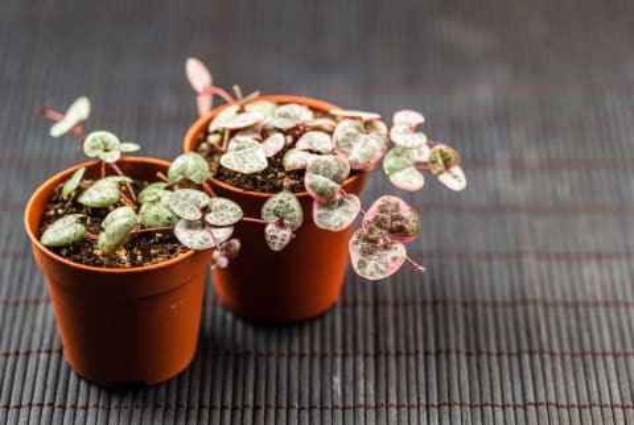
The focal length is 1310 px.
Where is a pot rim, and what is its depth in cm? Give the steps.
Pixel: (272, 98)
Edge pixels: (182, 149), (338, 107)
Apparent span = √((338 − 182)² + (149 − 107)²) = 162 px
Physical span ≈ 5.5 cm
Depth = focal length × physical span ÷ apparent span = 1310 × 5.5 ÷ 162 = 44.5 cm
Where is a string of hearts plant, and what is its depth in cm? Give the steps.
Pixel: (328, 166)
Edge pixels: (198, 108), (418, 214)
Apparent span = √((418 − 198)² + (214 − 108)²) = 244 px
Physical span ≈ 7.7 cm
Depth = focal length × physical span ÷ apparent span = 1310 × 7.7 ÷ 244 = 41.3 cm
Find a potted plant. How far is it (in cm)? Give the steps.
Pixel: (124, 256)
Edge pixels: (85, 98), (143, 383)
Apparent span = √((143 − 85)² + (383 − 98)²) = 291 px
Physical span ≈ 9.1 cm
Depth = focal length × physical span ÷ apparent span = 1310 × 9.1 ÷ 291 = 41.0 cm
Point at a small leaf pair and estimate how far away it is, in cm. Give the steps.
Pixel: (381, 240)
Edge pixels: (363, 277), (403, 201)
Apparent span = √((403 − 363)² + (277 − 201)²) = 86 px
Physical span ≈ 2.6 cm
Depth = focal length × physical span ÷ apparent span = 1310 × 2.6 ÷ 86 = 39.6 cm
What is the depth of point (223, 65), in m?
0.58
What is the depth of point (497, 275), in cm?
48.5
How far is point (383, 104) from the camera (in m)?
0.56
